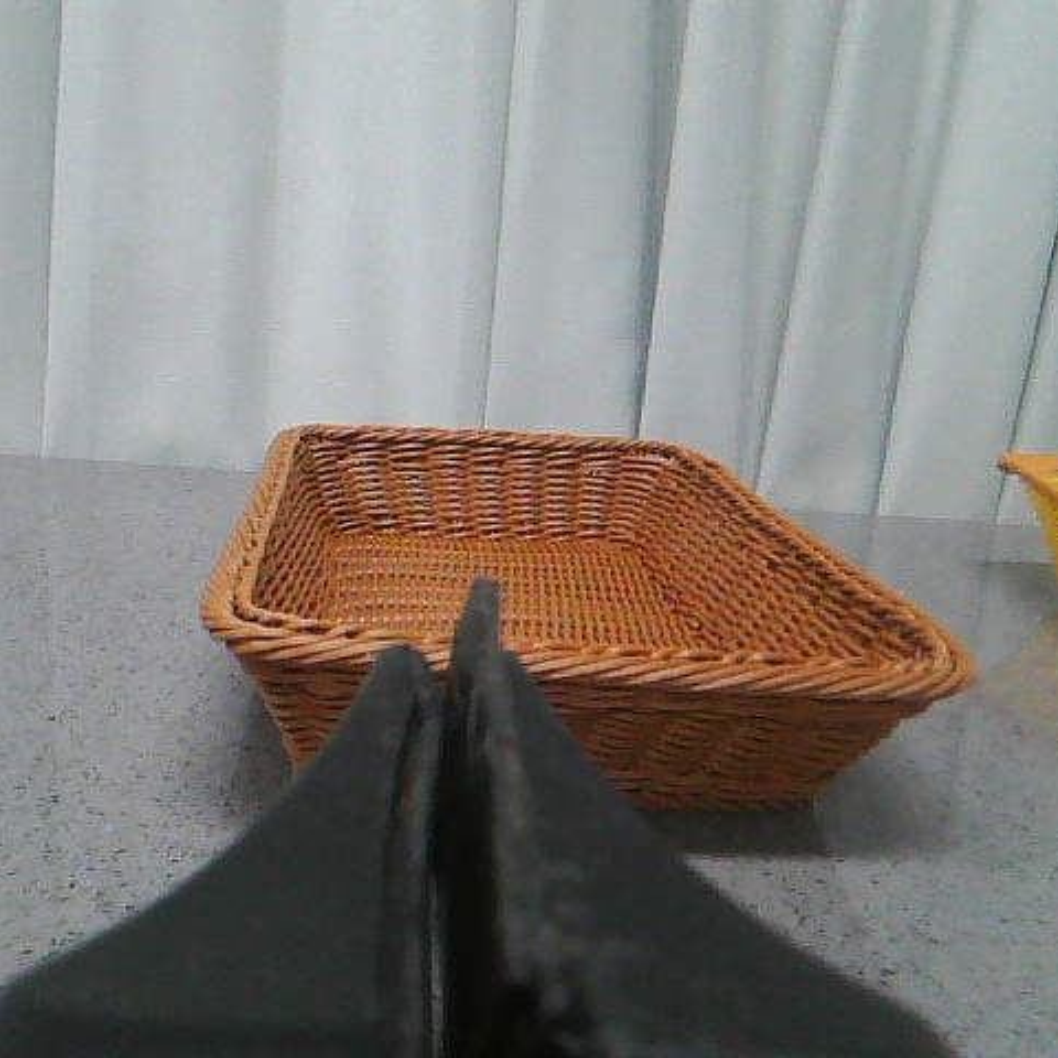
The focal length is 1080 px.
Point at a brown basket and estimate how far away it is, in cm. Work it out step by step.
Pixel: (724, 662)
Edge pixels: (213, 571), (970, 663)
Size in the image = √((970 − 213)² + (663 − 571)²) = 763 px
Real size ≈ 24.1 cm
Depth = focal length × real size ÷ size in the image = 1080 × 24.1 ÷ 763 = 34.1 cm
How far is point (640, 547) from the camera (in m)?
0.606
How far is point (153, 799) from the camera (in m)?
0.345
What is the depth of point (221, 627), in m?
0.312
